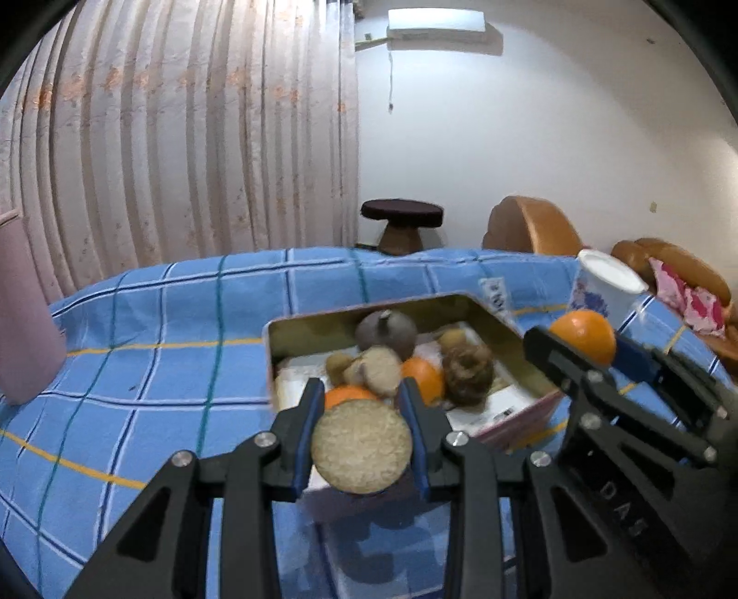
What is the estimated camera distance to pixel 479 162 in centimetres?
193.0

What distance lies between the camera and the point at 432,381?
19.0cm

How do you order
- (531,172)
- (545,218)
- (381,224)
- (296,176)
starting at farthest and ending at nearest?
(381,224)
(531,172)
(296,176)
(545,218)

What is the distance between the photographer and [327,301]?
0.28 m

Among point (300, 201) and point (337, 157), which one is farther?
point (337, 157)

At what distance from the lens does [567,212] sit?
1.83 metres

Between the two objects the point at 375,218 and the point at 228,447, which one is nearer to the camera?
the point at 228,447

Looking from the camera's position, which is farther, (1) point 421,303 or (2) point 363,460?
(1) point 421,303

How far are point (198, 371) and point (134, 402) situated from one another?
0.239 ft

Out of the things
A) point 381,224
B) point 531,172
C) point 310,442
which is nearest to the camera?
point 310,442

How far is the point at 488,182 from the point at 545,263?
82.61 inches

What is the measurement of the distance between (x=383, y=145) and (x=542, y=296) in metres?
2.30

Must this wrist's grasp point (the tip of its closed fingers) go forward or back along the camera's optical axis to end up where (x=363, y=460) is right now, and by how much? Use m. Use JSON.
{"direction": "back", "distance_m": 0.049}

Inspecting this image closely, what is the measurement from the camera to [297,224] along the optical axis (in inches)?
67.40

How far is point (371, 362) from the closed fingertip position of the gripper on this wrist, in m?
0.06

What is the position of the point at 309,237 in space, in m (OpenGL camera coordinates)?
(-0.362, 0.551, -1.911)

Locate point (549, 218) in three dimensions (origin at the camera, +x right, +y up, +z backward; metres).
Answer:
(0.880, 0.454, -1.045)

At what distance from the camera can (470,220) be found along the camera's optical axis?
87.16 inches

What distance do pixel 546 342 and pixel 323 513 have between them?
0.447 feet

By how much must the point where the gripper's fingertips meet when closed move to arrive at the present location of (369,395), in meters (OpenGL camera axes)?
(0.006, -0.016, -0.044)

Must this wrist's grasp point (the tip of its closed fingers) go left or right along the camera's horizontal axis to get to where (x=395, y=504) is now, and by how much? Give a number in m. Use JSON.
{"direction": "right", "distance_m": 0.021}

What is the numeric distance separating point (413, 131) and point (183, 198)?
74.88 inches

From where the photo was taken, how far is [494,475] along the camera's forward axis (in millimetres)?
60

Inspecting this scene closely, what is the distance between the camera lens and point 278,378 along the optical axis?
0.737 ft

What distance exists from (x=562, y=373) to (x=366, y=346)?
0.15 m

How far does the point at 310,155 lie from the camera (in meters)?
1.67

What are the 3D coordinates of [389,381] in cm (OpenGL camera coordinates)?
(2.0, -4.5, -18.9)
